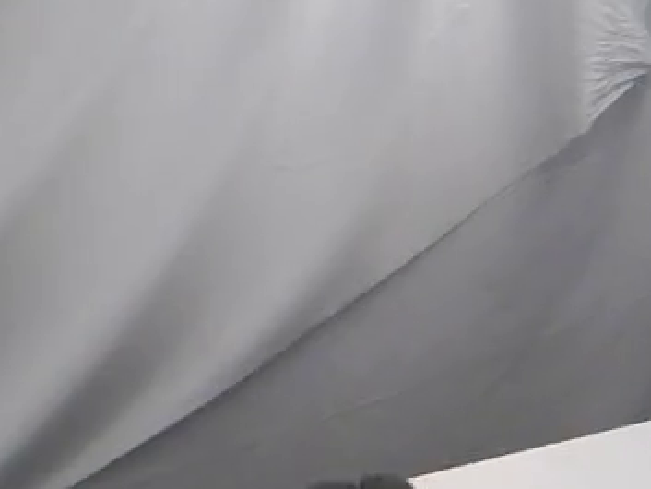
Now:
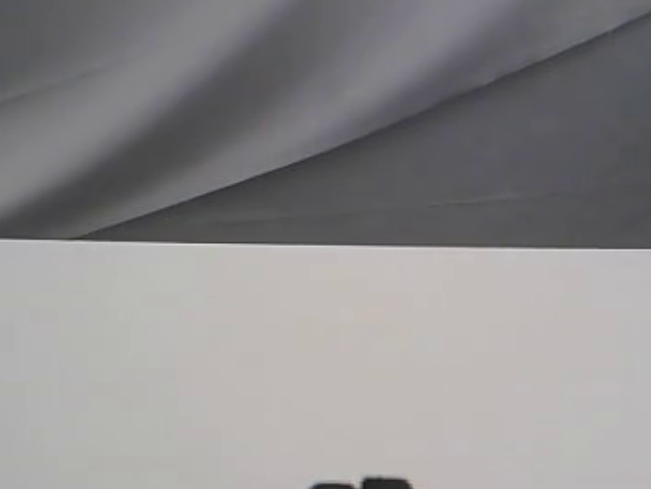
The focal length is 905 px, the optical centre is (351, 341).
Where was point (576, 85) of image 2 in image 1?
[407, 297]
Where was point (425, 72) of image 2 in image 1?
[278, 317]
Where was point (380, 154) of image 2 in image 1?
[257, 390]
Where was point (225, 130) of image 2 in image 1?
[115, 405]
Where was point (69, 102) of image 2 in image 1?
out of view
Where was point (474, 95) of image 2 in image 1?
[325, 324]
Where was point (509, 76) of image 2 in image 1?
[350, 303]
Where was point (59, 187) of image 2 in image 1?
out of view
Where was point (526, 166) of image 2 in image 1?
[384, 369]
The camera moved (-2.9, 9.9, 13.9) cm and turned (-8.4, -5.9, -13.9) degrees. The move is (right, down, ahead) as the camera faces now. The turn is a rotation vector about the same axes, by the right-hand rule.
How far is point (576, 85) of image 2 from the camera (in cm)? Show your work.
Same point in image 1: (407, 297)
Lens distortion: small
Corrected for the turn = (407, 297) rotated by (8.4, 5.9, 13.9) degrees = (528, 189)
Disparity in y = 189 - 85 = 104 px
Pixels from centre = 189 - 341 = -152 px
Depth = (focal length × move down - pixels from centre × move ahead) / disparity = (905 × 9.9 - (-152) × 13.9) / 104 = (8959.5 - (-2112.8)) / 104 = 11072.3 / 104 = 106.5 cm
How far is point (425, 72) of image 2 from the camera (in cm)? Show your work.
Same point in image 1: (278, 317)
Lens distortion: small
Corrected for the turn = (278, 317) rotated by (8.4, 5.9, 13.9) degrees = (394, 178)
Disparity in y = 178 - 72 = 106 px
Pixels from centre = 178 - 341 = -163 px
Depth = (focal length × move down - pixels from centre × move ahead) / disparity = (905 × 9.9 - (-163) × 13.9) / 106 = (8959.5 - (-2265.7)) / 106 = 11225.2 / 106 = 105.9 cm
